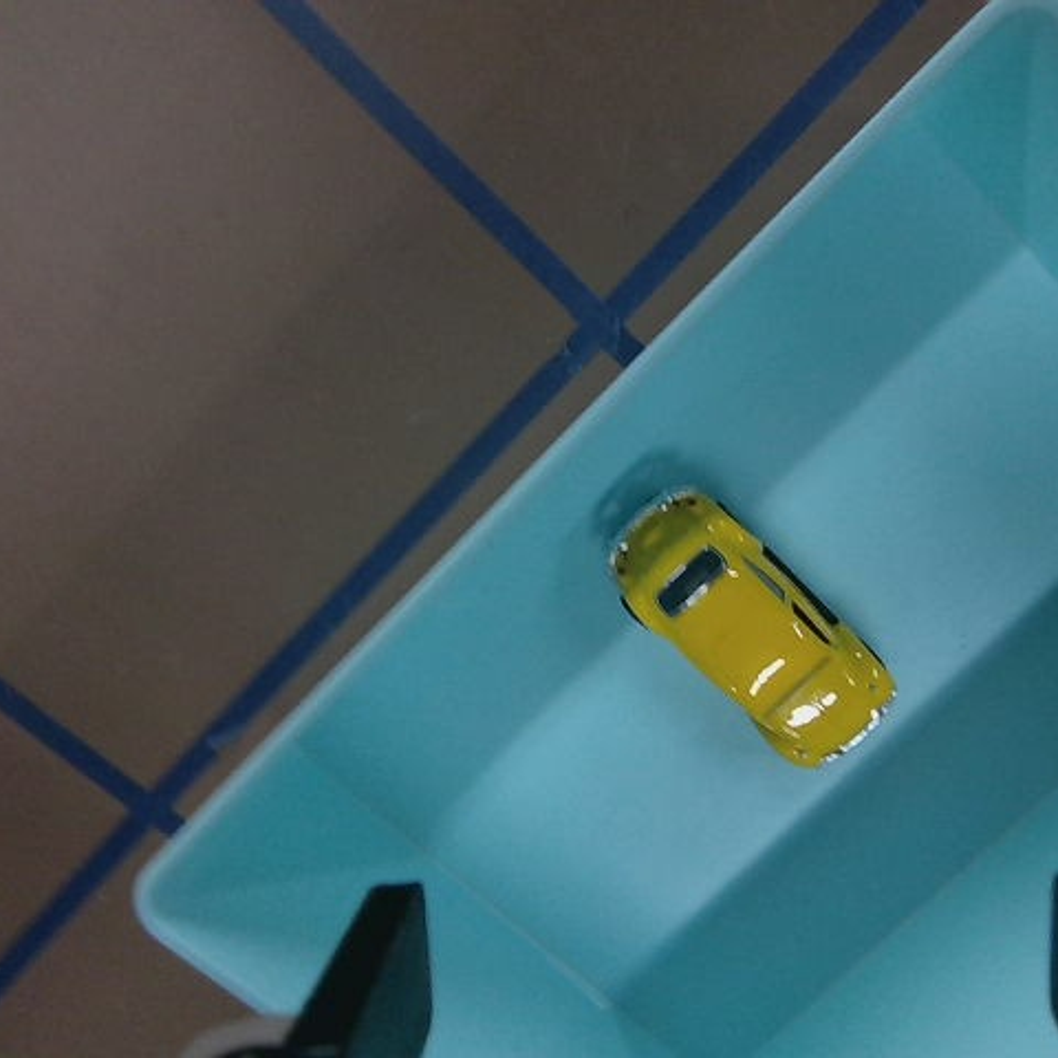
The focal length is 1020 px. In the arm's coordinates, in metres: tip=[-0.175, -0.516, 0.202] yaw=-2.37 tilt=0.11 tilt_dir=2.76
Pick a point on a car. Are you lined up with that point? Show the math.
Car: at (699, 578)
Where the gripper would land: (673, 614)
Error right in the image ≈ 0.008 m
Error up in the image ≈ 0.011 m
Image right, in the arm's axes = (cos(yaw), sin(yaw)) = (cos(-2.37), sin(-2.37)) = (-0.717, -0.697)
Image up, in the arm's axes = (-sin(yaw), cos(yaw)) = (0.697, -0.717)
Move = error right × image right + error up × image up = 0.008 × (-0.717, -0.697) + 0.011 × (0.697, -0.717) = (0.002, -0.013) m
New position = tip + move = (-0.175, -0.516) + (0.002, -0.013) = (-0.173, -0.529) m
Length of the move = √(0.002² + (-0.013)²) = 0.013 m
Lined up (within 0.02 m)? 0.013 < 0.02, so yes
